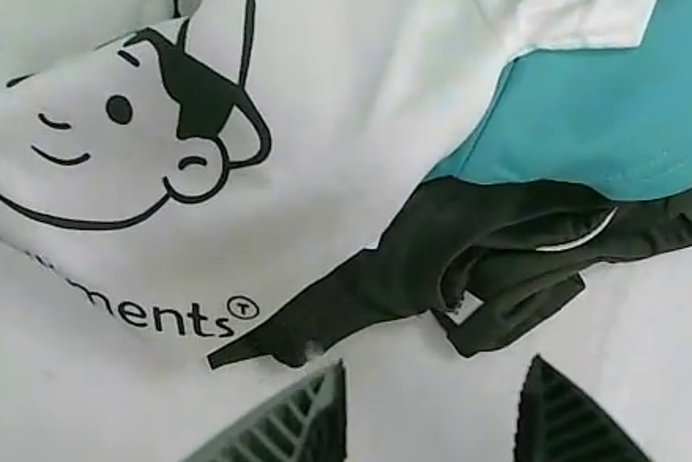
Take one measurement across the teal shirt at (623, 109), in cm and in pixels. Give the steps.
True size ≈ 5.7 cm
Edges: (576, 48), (683, 188)
Apparent size = √((683 - 576)² + (188 - 48)²) = 176 px
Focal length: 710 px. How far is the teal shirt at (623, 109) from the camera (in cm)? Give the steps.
Distance = focal length × true size / apparent size = 710 × 5.7 / 176 = 23.0 cm
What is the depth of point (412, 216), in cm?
25.8
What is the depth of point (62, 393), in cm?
35.3
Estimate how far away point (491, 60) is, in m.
0.22
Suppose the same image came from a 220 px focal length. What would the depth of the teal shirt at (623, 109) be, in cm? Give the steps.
Distance = focal length × true size / apparent size = 220 × 5.7 / 176 = 7.1 cm
